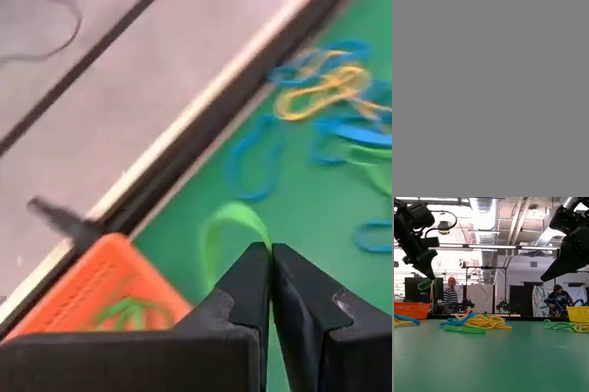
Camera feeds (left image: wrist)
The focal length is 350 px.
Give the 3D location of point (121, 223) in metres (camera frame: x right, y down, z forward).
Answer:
(-0.057, 0.022, 0.281)

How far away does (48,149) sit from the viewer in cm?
155.9

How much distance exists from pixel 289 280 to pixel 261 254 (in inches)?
0.71

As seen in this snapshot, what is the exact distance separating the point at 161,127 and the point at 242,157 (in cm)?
115.5

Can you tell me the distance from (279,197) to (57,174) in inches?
54.14

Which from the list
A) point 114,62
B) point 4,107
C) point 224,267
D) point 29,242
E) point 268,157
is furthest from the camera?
point 4,107

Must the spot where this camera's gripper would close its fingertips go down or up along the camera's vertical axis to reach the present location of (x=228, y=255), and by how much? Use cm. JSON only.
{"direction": "down", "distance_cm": 2.3}

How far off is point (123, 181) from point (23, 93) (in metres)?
1.688

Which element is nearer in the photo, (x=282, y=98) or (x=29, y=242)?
(x=282, y=98)

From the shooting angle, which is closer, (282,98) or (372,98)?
(372,98)

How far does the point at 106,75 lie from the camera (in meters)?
1.622

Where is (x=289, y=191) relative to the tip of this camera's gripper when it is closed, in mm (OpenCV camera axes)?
(48, -23, 152)

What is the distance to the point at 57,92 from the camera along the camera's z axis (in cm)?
167.9

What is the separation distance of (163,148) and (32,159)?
4.702 ft

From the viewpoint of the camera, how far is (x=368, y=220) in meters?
0.233

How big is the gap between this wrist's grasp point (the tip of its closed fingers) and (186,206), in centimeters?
17.8

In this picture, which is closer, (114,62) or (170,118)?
(170,118)

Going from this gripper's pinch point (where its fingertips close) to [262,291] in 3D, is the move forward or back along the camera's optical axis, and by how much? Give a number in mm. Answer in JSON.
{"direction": "back", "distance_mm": 36}

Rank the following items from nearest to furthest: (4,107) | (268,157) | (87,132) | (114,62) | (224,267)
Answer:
(224,267) < (268,157) < (87,132) < (114,62) < (4,107)

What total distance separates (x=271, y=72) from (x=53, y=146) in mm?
1429

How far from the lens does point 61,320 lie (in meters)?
0.235

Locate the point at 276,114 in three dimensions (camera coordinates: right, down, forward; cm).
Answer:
(6.6, -6.8, 28.6)

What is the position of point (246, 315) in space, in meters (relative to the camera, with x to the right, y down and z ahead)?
(0.009, 0.021, 0.062)

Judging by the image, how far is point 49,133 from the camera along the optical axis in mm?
1595

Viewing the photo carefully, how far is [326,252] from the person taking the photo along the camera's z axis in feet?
0.769

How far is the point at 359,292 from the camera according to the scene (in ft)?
0.716

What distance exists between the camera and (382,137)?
0.238 m
